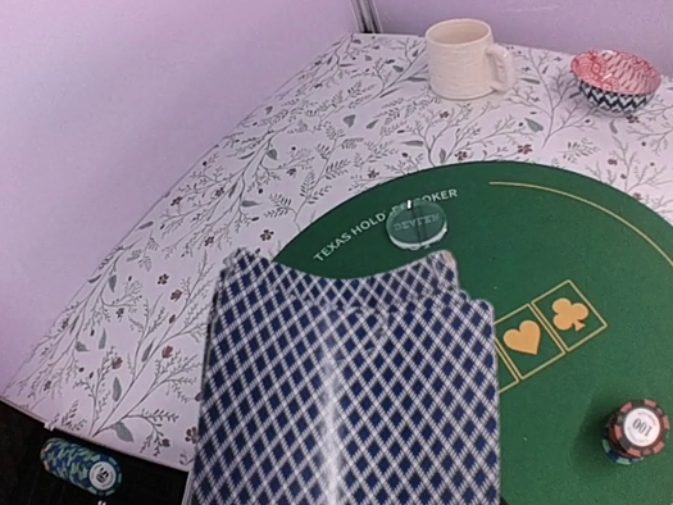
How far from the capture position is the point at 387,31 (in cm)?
83.1

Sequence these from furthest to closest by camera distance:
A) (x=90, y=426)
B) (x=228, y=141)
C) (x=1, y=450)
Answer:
(x=228, y=141) → (x=90, y=426) → (x=1, y=450)

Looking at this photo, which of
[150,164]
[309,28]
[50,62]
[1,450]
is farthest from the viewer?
[309,28]

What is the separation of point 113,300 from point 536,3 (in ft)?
2.57

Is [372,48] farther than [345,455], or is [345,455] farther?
[372,48]

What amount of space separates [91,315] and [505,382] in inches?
19.47

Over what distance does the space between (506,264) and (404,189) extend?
0.492 feet

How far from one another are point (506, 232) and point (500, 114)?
204mm

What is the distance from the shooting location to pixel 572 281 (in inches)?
13.49

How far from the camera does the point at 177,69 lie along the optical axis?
0.57 metres

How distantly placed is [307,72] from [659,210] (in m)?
0.61

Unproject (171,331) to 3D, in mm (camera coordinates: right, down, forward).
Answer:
(-181, 85, 449)

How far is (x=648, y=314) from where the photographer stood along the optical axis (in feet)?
0.98

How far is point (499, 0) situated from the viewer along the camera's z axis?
63.4 cm

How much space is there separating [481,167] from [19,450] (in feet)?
1.93

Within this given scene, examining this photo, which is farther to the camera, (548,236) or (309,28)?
(309,28)

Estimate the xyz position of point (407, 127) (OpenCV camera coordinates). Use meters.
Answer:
(0.091, -0.163, 0.550)

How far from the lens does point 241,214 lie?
0.54 metres

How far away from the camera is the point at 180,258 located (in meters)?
0.52

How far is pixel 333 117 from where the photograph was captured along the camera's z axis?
2.021ft

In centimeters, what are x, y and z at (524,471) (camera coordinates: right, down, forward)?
(13.3, 15.4, 26.2)

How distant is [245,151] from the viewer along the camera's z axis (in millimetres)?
624

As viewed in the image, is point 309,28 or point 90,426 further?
point 309,28
